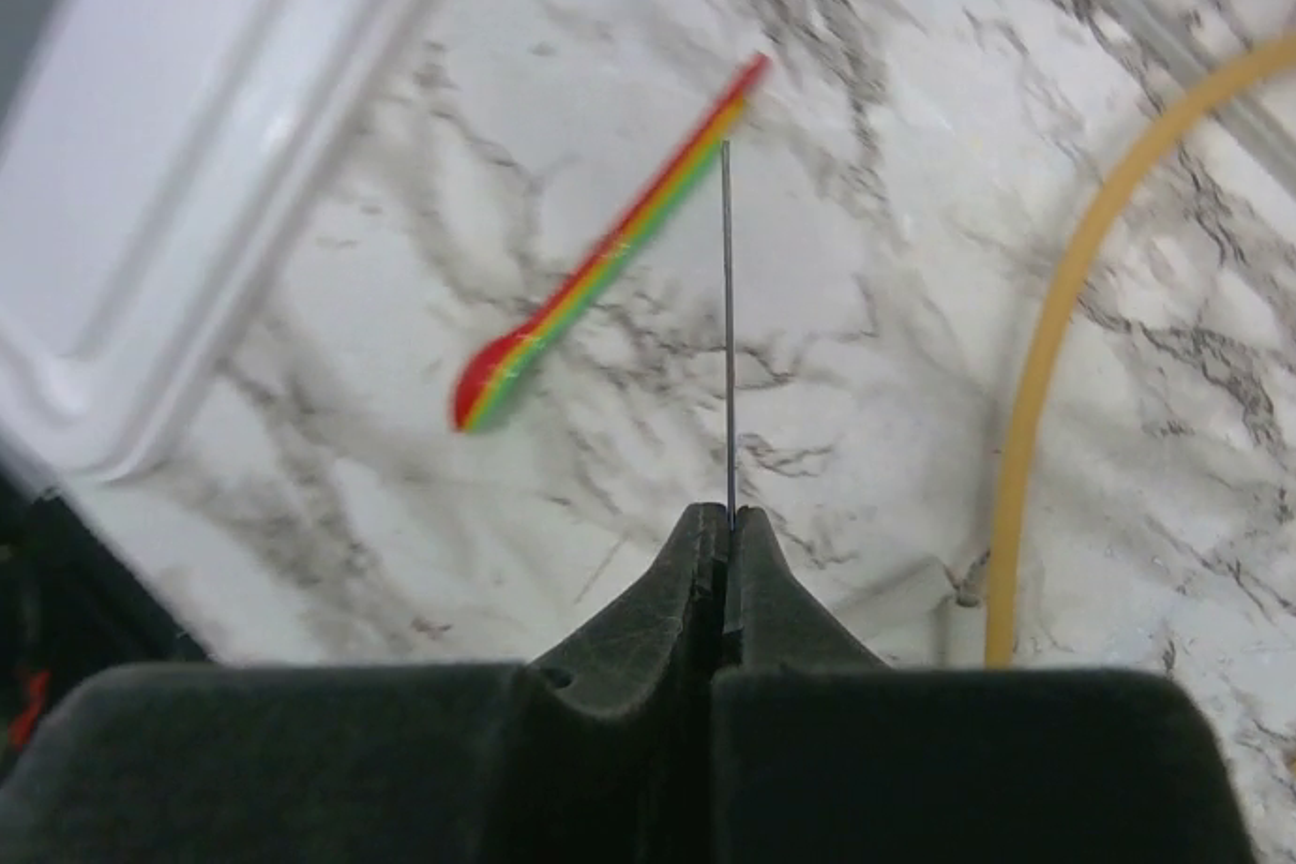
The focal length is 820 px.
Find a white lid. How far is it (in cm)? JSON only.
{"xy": [203, 68], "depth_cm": 24.5}
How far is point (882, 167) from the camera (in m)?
0.222
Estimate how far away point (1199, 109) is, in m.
0.197
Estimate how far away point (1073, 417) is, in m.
0.220
